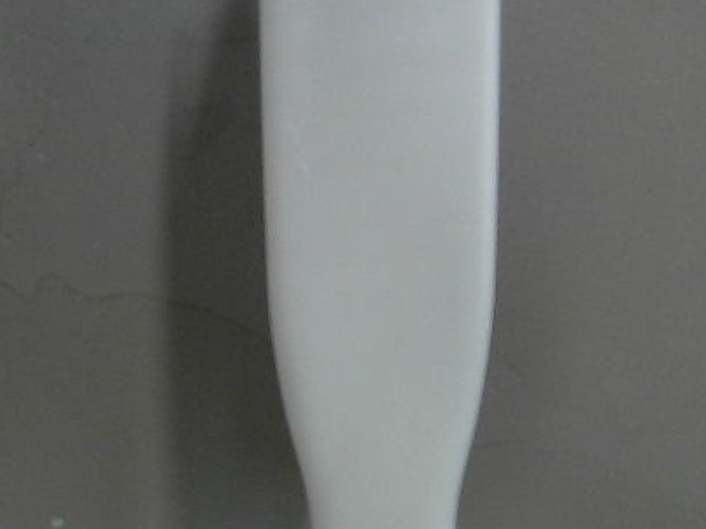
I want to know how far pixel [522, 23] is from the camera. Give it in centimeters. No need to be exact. 24 cm.
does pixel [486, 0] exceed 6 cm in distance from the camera Yes.
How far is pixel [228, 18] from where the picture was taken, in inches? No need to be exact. 9 in.
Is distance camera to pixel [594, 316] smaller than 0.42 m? Yes.
